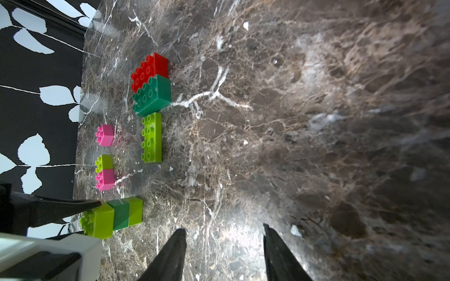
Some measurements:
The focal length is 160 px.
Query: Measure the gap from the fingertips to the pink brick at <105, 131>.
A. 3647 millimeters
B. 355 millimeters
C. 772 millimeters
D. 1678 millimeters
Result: B
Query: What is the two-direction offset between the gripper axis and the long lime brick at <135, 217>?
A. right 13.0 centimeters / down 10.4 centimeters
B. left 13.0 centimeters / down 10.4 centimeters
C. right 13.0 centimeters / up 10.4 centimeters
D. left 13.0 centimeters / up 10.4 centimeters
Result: B
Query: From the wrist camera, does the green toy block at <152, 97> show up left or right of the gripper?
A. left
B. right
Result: A
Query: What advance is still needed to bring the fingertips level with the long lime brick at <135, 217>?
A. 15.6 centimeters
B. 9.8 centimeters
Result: B
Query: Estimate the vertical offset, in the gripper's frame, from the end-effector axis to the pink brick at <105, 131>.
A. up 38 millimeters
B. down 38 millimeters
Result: B
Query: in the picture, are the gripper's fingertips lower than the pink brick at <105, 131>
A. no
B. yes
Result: B
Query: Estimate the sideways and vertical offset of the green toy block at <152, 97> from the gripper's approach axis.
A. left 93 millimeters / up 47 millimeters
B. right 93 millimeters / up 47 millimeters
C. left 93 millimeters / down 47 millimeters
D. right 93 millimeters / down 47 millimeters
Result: A
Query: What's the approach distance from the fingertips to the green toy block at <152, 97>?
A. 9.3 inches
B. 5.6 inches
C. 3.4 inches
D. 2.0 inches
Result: B
